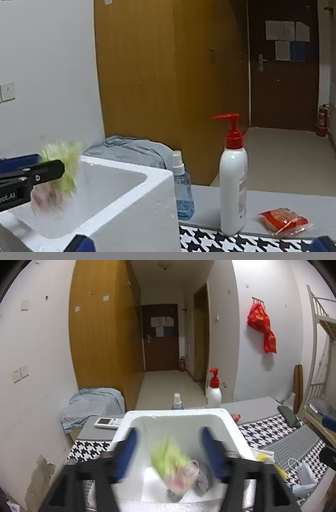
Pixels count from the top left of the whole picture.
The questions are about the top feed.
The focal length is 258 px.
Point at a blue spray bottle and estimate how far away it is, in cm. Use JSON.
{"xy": [182, 188], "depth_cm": 46.9}
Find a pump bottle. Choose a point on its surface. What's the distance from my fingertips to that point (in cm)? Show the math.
Where the fingertips would meet: pixel (203, 234), depth ≈ 12.9 cm
Pump bottle: pixel (233, 188), depth ≈ 39.6 cm
Forward = object depth - fingertip depth = 39.6 - 12.9 = 26.7 cm
Right of the fingertips ≈ 4.8 cm
Down from the fingertips ≈ 0.3 cm
Total distance = √(forward² + right² + down²) = √(26.7² + 4.8² + 0.3²) = 27.1 cm
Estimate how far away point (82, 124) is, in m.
1.52
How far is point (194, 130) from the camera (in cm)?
179.5
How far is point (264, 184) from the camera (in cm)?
221.4
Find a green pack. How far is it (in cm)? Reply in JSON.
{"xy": [68, 181], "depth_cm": 23.2}
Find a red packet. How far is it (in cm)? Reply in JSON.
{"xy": [283, 220], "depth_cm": 41.8}
